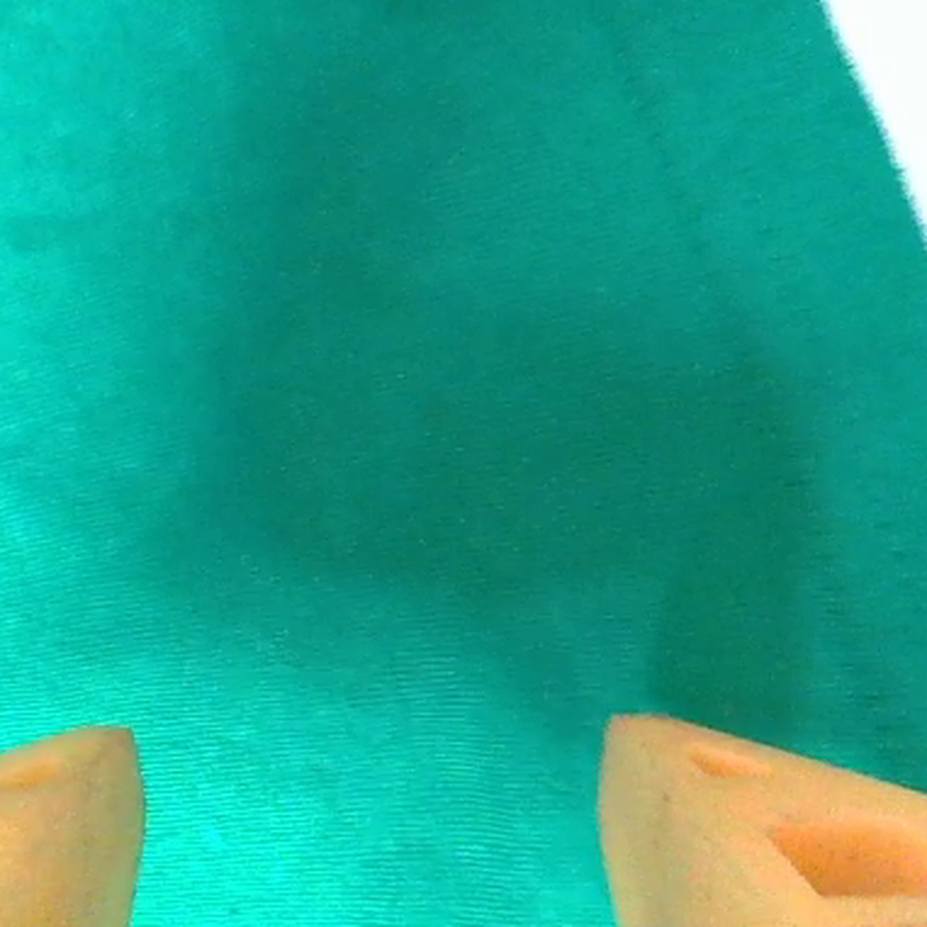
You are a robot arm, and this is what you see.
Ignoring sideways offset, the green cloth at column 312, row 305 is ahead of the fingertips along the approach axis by 38 millimetres.
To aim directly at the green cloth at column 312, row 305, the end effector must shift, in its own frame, up.
